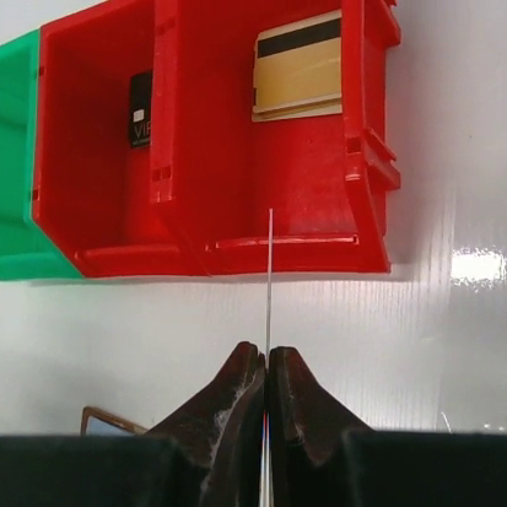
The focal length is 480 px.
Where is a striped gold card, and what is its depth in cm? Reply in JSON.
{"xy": [300, 68], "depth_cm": 30.5}
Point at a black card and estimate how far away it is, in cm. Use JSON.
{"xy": [140, 111], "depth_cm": 36.5}
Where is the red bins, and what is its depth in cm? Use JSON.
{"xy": [303, 257], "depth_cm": 27.6}
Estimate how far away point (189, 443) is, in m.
0.069
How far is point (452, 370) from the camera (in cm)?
27.4
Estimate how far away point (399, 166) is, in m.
0.289
